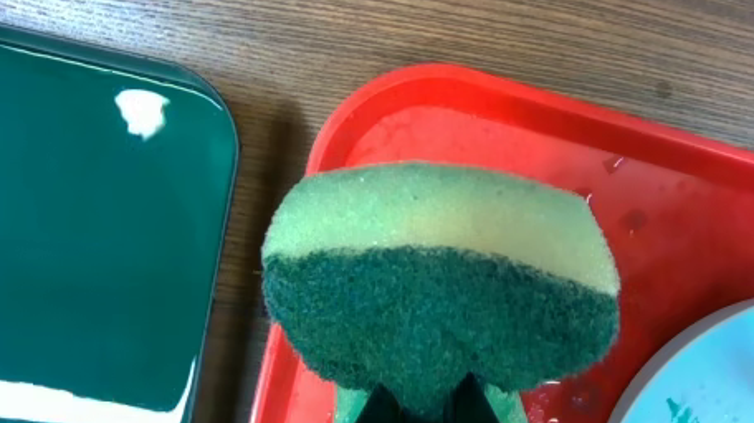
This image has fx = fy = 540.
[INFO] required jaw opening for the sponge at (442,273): 3.9 cm
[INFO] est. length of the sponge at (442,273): 5.7 cm
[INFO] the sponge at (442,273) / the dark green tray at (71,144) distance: 17.7 cm
